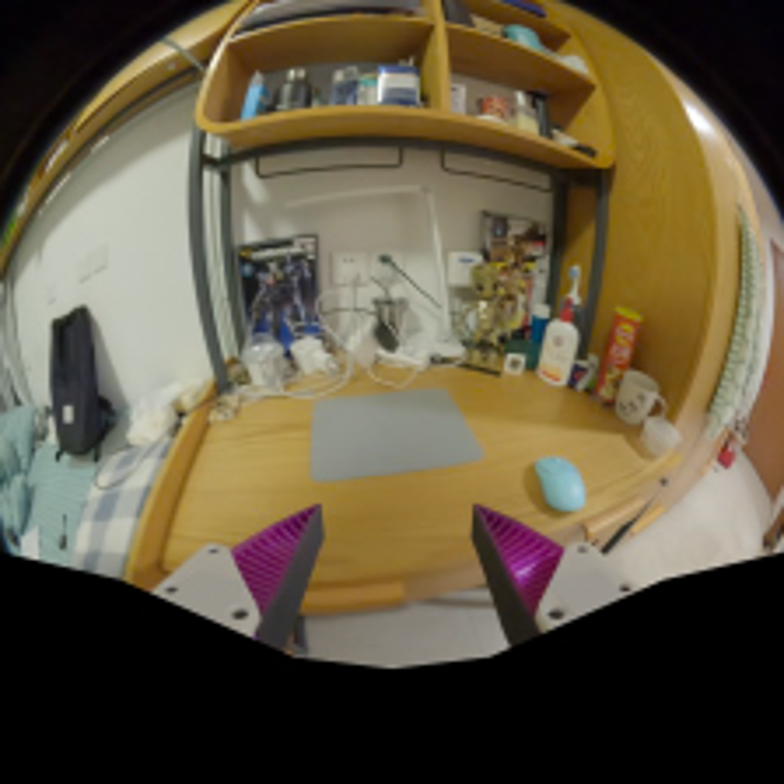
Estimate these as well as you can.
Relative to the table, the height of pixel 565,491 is 3.1 centimetres.
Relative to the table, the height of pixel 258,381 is 2.5 centimetres.
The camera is 33.3 centimetres above the table.
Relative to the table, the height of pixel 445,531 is 0.0 centimetres.
